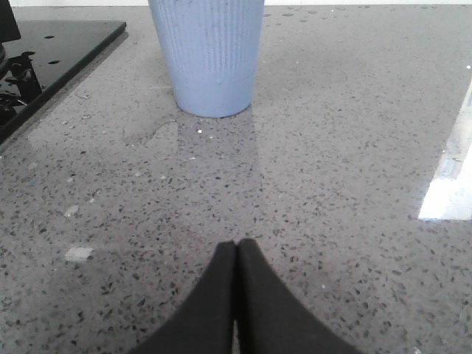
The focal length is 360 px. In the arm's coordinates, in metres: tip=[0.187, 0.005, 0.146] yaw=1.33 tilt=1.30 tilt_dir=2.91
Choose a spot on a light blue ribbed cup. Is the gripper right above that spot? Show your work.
Light blue ribbed cup: at (209, 51)
Going straight down, the gripper lands at: (246, 322)
Error right in the image: about -0.014 m
Error up in the image: about 0.144 m
Image right, in the arm's axes = (cos(yaw), sin(yaw)) = (cos(1.33), sin(1.33)) = (0.238, 0.971)
Image up, in the arm's axes = (-sin(yaw), cos(yaw)) = (-0.971, 0.238)
Move = error right * image right + error up * image up = -0.014 * (0.238, 0.971) + 0.144 * (-0.971, 0.238) = (-0.143, 0.021) m
New position = tip + move = (0.187, 0.005) + (-0.143, 0.021) = (0.044, 0.026) m
Length of the move = sqrt((-0.143)^2 + 0.021^2) = 0.145 m
Lined up (within 0.02 m)? 0.145 >= 0.02, so no
